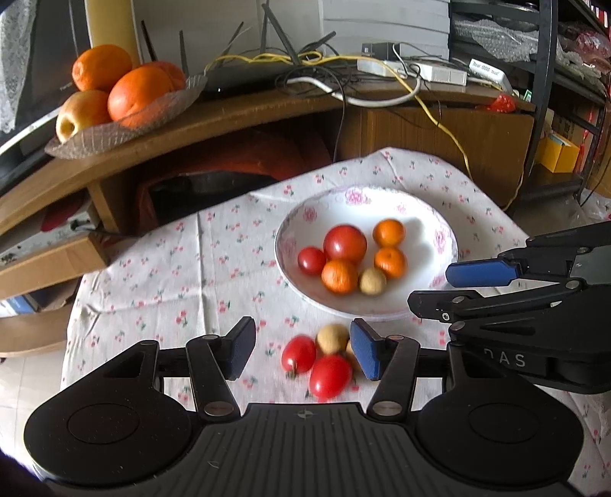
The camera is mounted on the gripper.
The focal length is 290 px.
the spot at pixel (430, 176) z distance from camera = 38.3 cm
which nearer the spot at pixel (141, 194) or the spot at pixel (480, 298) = The spot at pixel (480, 298)
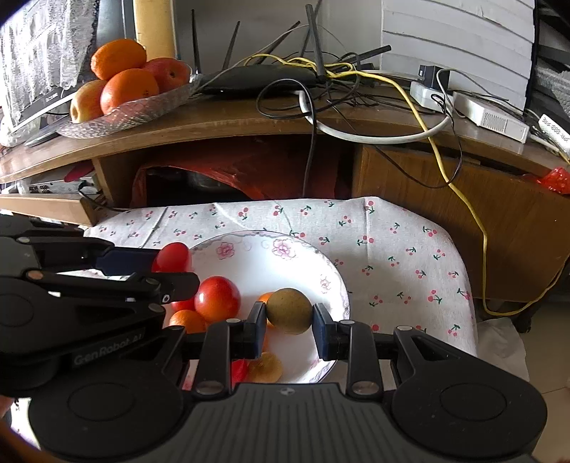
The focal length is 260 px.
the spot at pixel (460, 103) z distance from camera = 34.1 cm
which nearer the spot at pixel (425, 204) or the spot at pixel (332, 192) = The spot at pixel (425, 204)
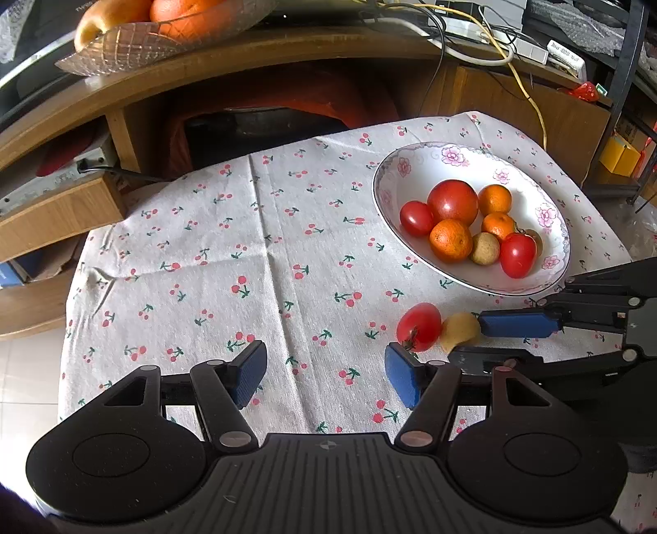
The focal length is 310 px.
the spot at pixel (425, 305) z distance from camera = 18.6 cm
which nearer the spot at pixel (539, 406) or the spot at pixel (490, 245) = The spot at pixel (539, 406)
